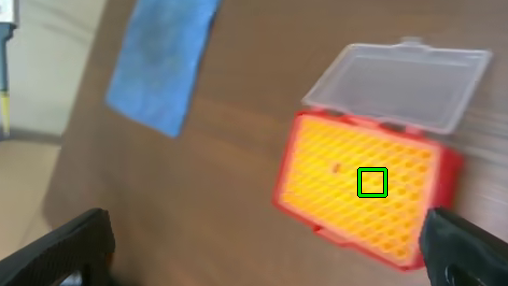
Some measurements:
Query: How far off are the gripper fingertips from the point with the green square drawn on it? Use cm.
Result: 16.4 cm away.
